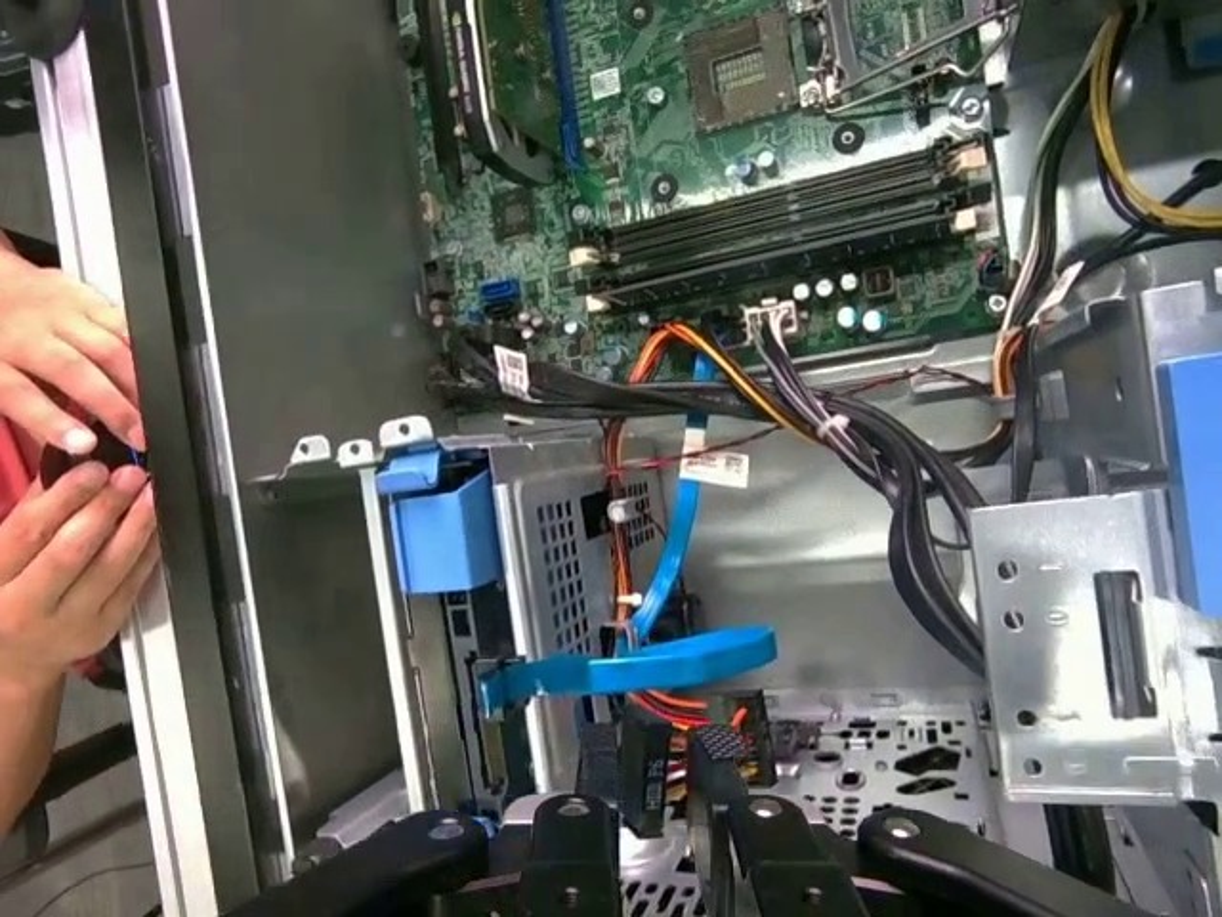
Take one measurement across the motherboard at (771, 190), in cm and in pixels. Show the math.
Physical size: about 24.8 cm
Opposite edges: (424, 190), (995, 190)
Size in the image = 995 - 424 = 571 px
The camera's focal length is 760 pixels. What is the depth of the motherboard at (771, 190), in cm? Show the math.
Depth = focal length * physical size / size in the image = 760 * 24.8 / 571 = 33.0 cm
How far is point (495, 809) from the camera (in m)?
0.211
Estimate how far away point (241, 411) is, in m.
0.229
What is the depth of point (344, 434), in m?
0.290
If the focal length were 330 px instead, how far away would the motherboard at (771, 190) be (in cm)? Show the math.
Depth = focal length * physical size / size in the image = 330 * 24.8 / 571 = 14.3 cm
